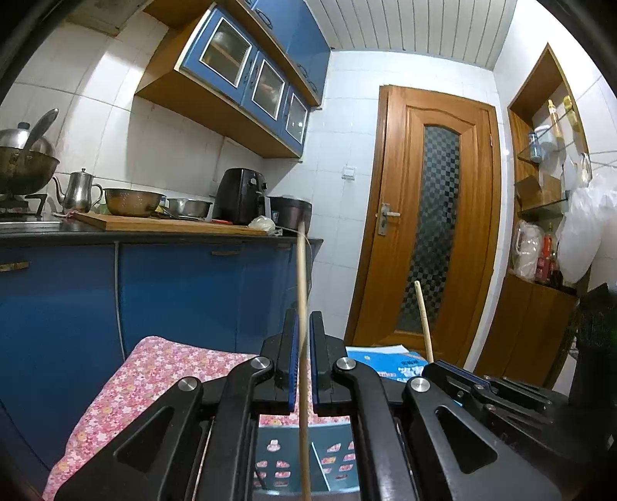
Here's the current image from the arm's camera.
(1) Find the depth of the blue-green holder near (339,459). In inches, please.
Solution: 6.0
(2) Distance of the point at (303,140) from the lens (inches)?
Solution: 58.8
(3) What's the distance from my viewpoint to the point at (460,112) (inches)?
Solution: 43.5
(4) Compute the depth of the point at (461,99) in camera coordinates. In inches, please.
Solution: 42.8
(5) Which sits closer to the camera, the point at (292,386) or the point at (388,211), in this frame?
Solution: point at (292,386)
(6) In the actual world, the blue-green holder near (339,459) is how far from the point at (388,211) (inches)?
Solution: 49.8
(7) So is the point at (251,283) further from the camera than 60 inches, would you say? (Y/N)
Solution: N.
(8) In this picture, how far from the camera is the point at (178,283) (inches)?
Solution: 21.4
